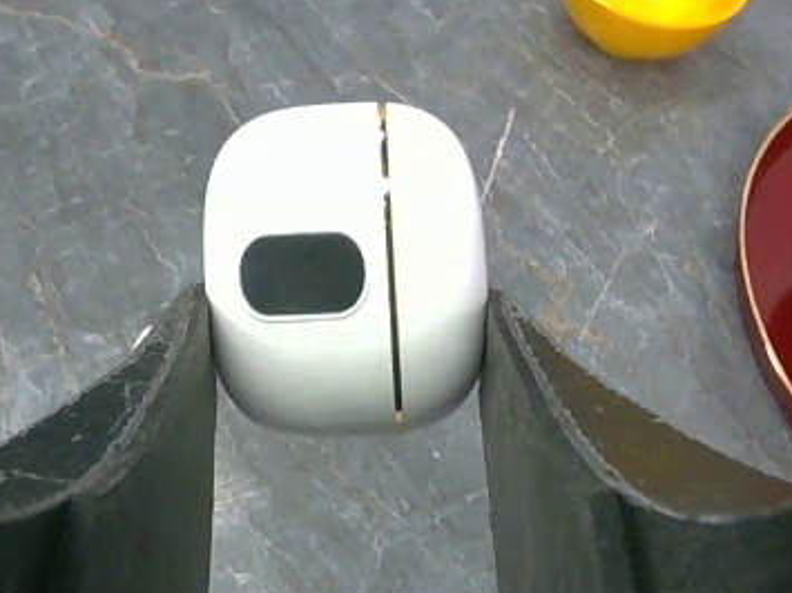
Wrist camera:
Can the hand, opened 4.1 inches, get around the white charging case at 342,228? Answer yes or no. Yes
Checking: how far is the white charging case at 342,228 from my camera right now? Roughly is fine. 5 inches
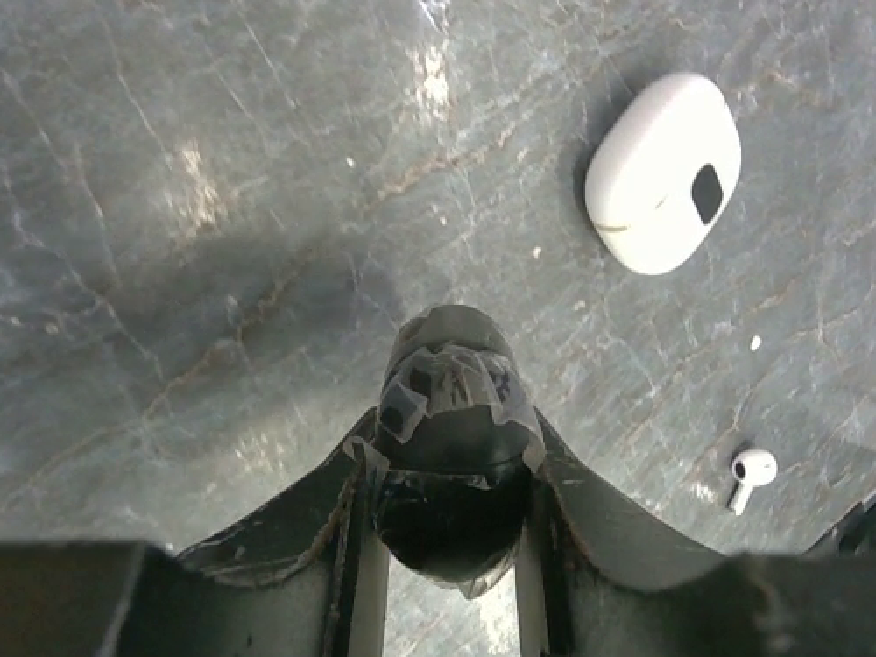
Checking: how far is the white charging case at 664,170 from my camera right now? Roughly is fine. 7 inches
